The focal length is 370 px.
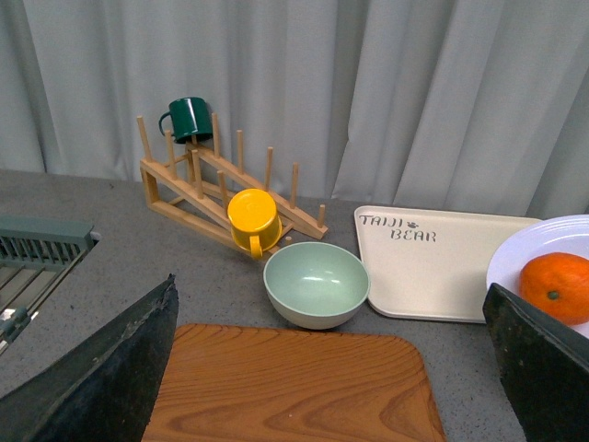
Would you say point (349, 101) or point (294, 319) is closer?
point (294, 319)

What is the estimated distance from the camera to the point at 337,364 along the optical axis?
41.7cm

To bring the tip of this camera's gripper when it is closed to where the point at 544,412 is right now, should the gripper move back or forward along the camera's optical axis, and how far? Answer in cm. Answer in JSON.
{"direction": "back", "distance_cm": 2.4}

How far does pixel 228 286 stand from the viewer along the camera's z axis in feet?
1.735

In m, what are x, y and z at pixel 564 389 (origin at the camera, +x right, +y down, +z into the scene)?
(0.054, 0.032, 0.072)

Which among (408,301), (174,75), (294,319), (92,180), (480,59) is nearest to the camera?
(294,319)

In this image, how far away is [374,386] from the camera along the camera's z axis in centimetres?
39.6

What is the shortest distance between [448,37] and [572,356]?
616 mm

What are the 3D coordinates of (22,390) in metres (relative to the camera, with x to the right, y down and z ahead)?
(-0.046, 0.028, 0.062)

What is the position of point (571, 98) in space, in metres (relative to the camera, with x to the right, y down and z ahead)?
(0.469, -0.215, 0.615)

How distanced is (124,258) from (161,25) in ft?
1.291

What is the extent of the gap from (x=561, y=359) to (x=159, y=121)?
0.715m

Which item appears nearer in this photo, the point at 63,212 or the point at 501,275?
the point at 501,275

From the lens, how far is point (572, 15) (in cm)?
54.9

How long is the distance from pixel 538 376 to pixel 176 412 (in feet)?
1.184

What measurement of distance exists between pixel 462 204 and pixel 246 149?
0.449 metres

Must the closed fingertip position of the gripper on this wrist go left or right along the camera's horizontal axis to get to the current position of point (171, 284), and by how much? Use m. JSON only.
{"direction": "left", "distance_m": 0.043}

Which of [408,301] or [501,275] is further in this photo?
[408,301]

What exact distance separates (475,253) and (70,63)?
790 mm

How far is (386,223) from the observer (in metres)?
0.697

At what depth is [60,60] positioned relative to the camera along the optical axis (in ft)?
2.113

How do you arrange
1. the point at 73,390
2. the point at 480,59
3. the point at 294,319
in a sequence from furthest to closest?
1. the point at 480,59
2. the point at 294,319
3. the point at 73,390

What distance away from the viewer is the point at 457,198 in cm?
73.7

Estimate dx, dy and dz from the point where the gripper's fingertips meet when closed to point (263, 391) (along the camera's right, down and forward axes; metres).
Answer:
(-0.042, 0.155, 0.282)

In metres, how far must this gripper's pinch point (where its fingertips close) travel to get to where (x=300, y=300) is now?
0.409

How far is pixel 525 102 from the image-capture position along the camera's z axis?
62.2cm

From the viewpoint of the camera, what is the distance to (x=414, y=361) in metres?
0.428
